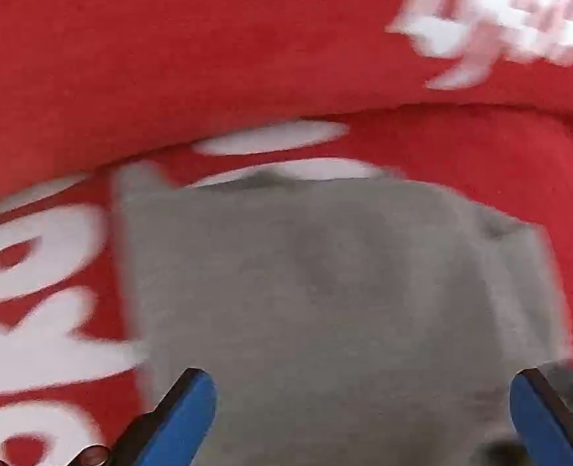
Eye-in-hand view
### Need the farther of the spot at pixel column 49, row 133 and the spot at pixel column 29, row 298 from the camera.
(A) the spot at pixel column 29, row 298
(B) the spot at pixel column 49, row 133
(A) the spot at pixel column 29, row 298

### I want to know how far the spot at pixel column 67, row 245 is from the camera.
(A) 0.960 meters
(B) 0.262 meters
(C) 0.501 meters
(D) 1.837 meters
(B) 0.262 meters

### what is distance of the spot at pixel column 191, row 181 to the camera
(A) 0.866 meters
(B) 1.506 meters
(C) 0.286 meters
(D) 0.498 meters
(C) 0.286 meters

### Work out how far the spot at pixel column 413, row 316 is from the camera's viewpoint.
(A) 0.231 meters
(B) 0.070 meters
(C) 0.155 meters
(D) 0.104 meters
(A) 0.231 meters

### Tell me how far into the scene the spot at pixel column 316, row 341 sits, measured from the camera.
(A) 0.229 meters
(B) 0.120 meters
(A) 0.229 meters

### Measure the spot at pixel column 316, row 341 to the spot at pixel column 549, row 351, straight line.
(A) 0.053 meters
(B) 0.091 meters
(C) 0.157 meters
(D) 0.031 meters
(C) 0.157 meters

